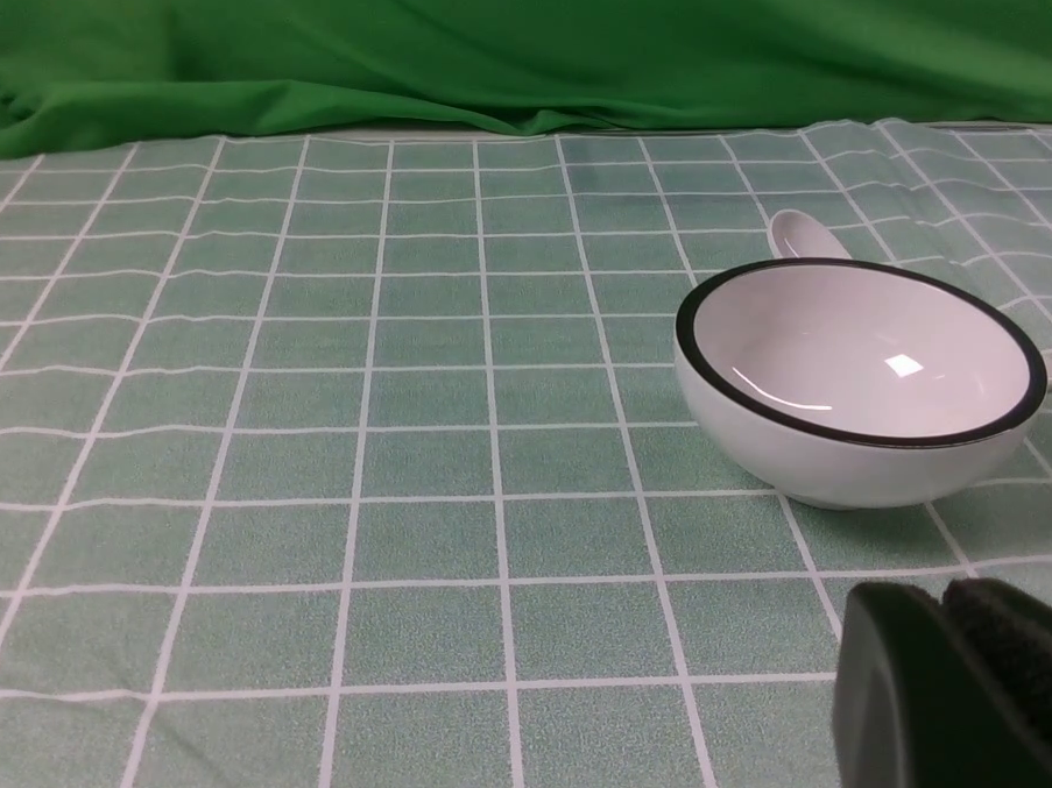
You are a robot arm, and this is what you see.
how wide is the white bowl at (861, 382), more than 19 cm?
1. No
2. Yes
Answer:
1
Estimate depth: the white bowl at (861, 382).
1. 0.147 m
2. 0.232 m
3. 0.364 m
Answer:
3
